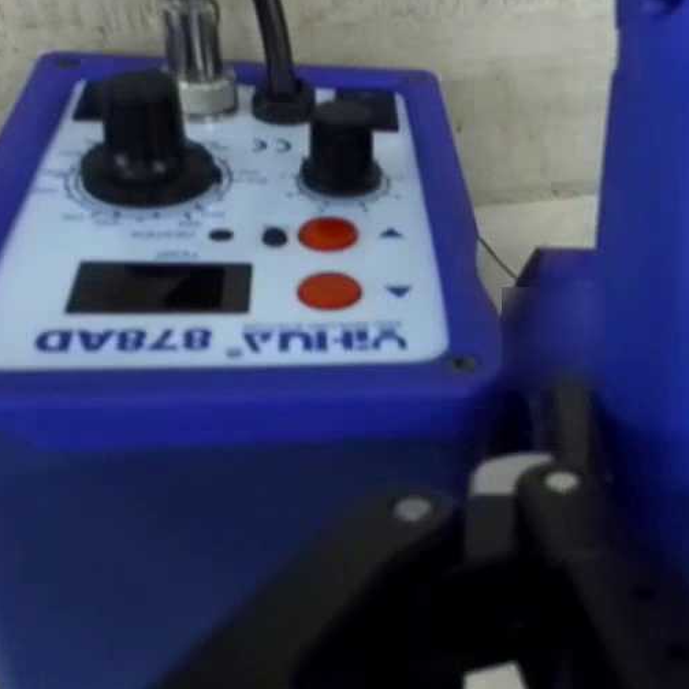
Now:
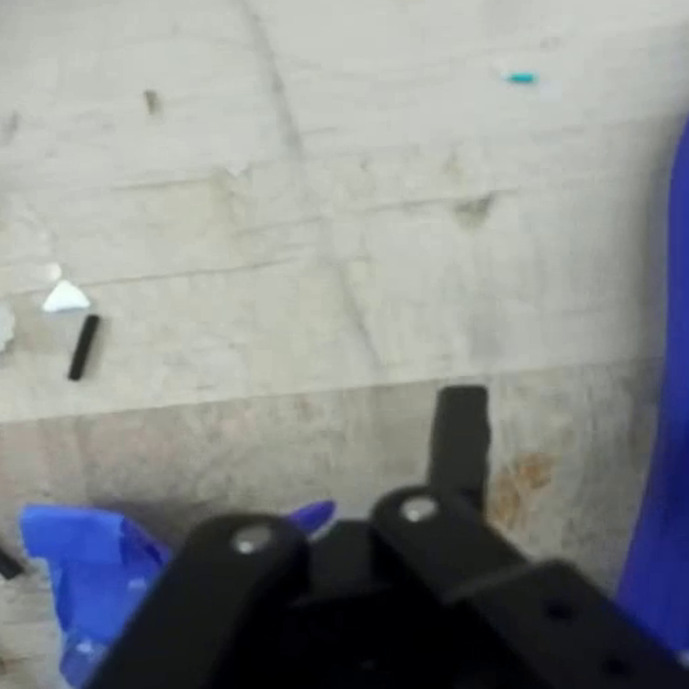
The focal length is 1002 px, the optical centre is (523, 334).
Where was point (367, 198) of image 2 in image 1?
out of view
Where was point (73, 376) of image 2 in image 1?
out of view
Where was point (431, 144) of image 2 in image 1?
out of view
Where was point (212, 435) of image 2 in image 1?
out of view
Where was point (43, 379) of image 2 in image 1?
out of view
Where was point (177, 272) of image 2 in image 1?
out of view
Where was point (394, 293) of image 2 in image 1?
out of view
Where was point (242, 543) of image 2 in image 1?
on the gripper
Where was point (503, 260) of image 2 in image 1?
out of view
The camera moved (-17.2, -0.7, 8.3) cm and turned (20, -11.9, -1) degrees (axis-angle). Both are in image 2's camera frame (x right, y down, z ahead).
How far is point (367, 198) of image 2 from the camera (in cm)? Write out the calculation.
Same point in image 1: out of view, so can't triangulate
Depth by eye ≈ 18.9 cm
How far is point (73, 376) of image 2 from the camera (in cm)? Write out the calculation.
Same point in image 1: out of view, so can't triangulate
Depth by eye ≈ 20.0 cm
